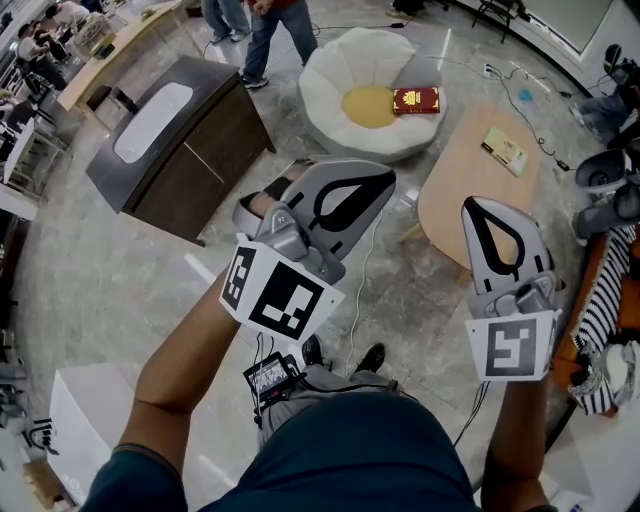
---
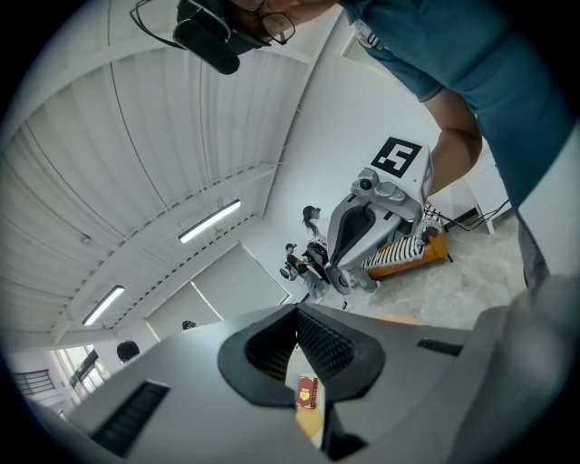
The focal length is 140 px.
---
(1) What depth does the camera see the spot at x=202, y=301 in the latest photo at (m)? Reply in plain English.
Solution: By my estimate, the spot at x=202, y=301 in the latest photo is 2.94 m from the camera.
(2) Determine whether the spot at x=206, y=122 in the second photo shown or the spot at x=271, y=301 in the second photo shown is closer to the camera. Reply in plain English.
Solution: Looking at the spot at x=206, y=122 in the second photo shown and the spot at x=271, y=301 in the second photo shown, the camera sits closer to the spot at x=206, y=122 in the second photo shown.
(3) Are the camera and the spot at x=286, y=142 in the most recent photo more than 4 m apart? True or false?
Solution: false
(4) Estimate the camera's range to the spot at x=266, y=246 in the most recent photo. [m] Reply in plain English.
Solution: By my estimate, the spot at x=266, y=246 in the most recent photo is 3.95 m from the camera.
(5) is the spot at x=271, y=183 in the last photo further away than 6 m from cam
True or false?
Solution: false
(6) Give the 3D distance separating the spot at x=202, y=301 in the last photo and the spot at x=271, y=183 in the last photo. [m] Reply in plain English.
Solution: Straight-line distance, the spot at x=202, y=301 in the last photo to the spot at x=271, y=183 in the last photo: 3.37 m.
